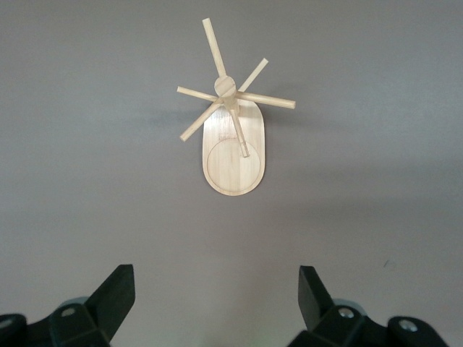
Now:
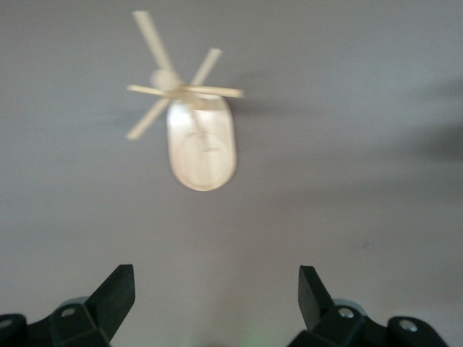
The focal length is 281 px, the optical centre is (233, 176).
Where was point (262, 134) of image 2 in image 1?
[293, 145]
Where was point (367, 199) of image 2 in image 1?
[391, 217]
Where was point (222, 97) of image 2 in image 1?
[259, 106]
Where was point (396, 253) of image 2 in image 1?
[415, 274]
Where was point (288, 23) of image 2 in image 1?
[329, 39]
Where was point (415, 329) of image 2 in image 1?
on the gripper
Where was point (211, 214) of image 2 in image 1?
[236, 218]
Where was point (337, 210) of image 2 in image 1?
[360, 226]
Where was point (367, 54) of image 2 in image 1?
[404, 76]
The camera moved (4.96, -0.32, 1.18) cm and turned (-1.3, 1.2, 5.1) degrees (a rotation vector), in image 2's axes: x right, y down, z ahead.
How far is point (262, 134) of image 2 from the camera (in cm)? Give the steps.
Match in image 1: (293, 145)
Lens distortion: small
Without the rotation = (293, 145) rotated by (1.3, -1.2, -5.1) degrees = (284, 134)
Disparity in x = 284 - 262 = 22 px
Pixels from centre = 284 - 233 = 51 px
Depth = (focal length * move right - pixels from centre * move ahead) / disparity = (281 * 4.96 - 51 * 1.18) / 22 = (1393.76 - 60.18) / 22 = 1333.58 / 22 = 60.6 cm
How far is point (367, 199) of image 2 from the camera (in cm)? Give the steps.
Match in image 1: (391, 217)
Lens distortion: small
Without the rotation = (391, 217) rotated by (1.3, -1.2, -5.1) degrees = (386, 196)
Disparity in x = 386 - 367 = 19 px
Pixels from centre = 386 - 233 = 153 px
Depth = (focal length * move right - pixels from centre * move ahead) / disparity = (281 * 4.96 - 153 * 1.18) / 19 = (1393.76 - 180.54) / 19 = 1213.22 / 19 = 63.9 cm
